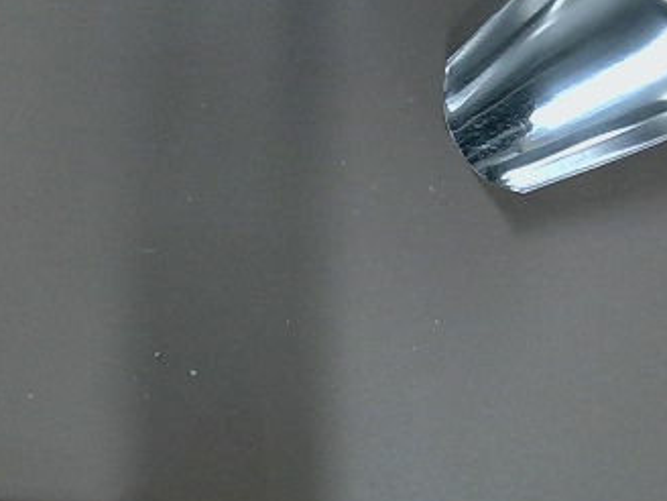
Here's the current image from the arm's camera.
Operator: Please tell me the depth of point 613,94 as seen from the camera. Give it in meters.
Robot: 0.407 m.
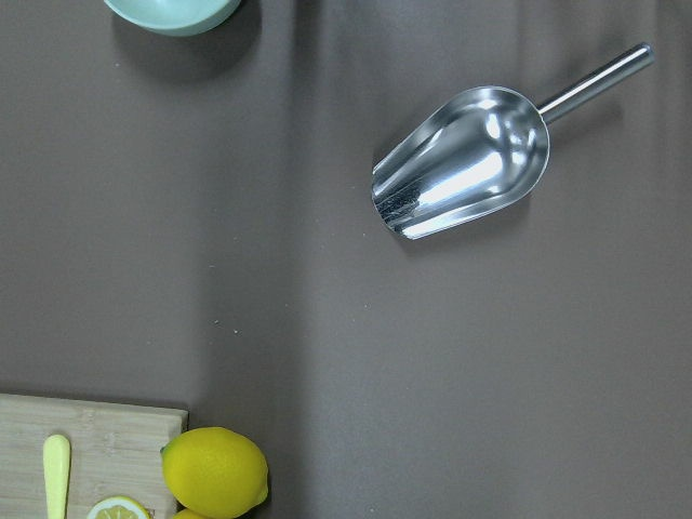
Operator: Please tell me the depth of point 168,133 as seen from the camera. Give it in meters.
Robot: 0.448 m.
